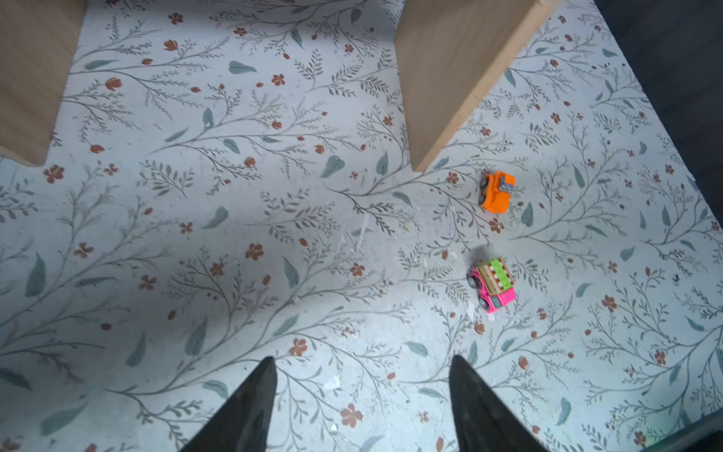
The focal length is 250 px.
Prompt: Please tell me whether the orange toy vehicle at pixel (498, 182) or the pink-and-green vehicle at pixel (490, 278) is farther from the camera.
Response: the orange toy vehicle

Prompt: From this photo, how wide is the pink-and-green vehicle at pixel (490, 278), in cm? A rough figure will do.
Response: 4 centimeters

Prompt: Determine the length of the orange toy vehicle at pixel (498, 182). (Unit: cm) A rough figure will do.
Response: 5 centimeters

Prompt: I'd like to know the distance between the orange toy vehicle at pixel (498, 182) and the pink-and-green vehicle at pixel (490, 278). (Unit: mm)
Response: 111 millimeters

